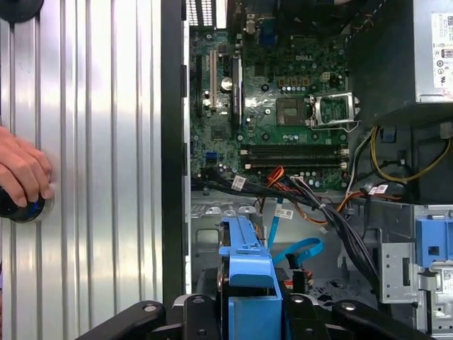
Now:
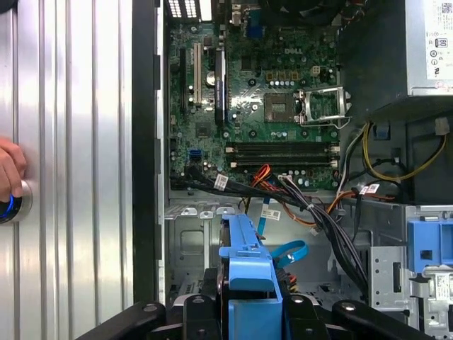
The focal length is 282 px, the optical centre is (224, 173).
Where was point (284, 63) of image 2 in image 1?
[296, 69]
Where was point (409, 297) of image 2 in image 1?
[417, 290]
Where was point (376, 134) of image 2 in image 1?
[382, 137]
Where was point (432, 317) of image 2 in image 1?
[439, 309]
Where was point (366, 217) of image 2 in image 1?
[375, 216]
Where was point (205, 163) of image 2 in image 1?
[221, 165]
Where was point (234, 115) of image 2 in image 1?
[248, 119]
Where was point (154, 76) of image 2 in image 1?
[181, 85]
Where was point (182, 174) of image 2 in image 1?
[199, 175]
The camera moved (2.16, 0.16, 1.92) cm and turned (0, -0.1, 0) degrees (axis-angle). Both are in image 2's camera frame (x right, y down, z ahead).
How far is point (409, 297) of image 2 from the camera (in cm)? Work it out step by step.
In image 1: (417, 290)
Lens distortion: small
Corrected for the turn = (417, 290) rotated by (0, 0.1, 0) degrees = (418, 290)
Disparity in x = 418 - 409 = 9 px, too small to triangulate
Depth by eye ≈ 26.0 cm
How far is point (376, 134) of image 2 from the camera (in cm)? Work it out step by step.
In image 1: (382, 137)
Lens distortion: small
Corrected for the turn = (382, 137) rotated by (0, 0.1, 0) degrees = (383, 137)
Disparity in x = 383 - 376 = 7 px, too small to triangulate
Depth by eye ≈ 41.6 cm
